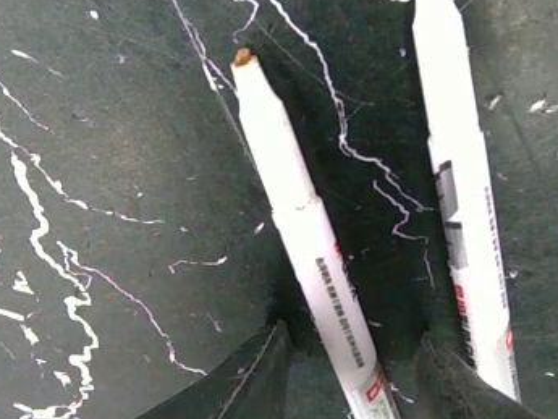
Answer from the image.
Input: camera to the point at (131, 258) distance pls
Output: It's roughly 14.0 centimeters from the lens.
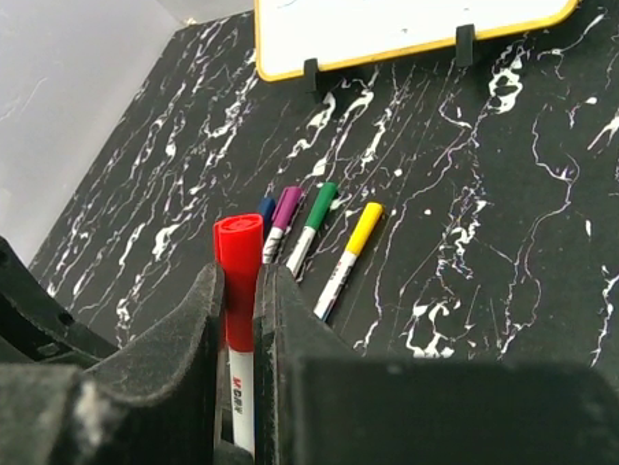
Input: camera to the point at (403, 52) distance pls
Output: It's roughly 44.2 centimeters from the lens.
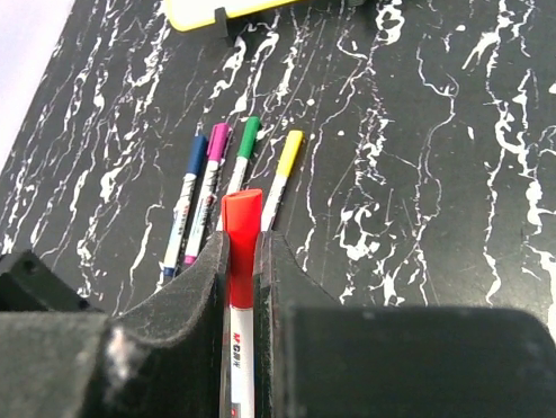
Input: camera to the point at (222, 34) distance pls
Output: It's roughly 45.0 centimeters from the lens.
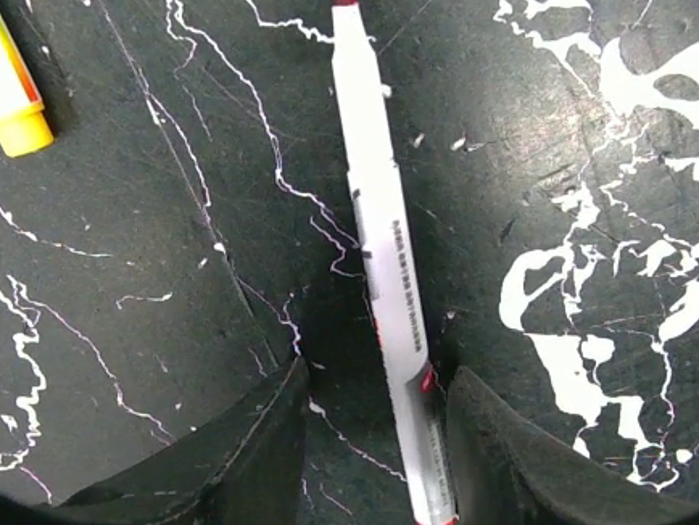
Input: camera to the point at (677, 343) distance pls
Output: It's roughly 14.2 centimeters from the lens.
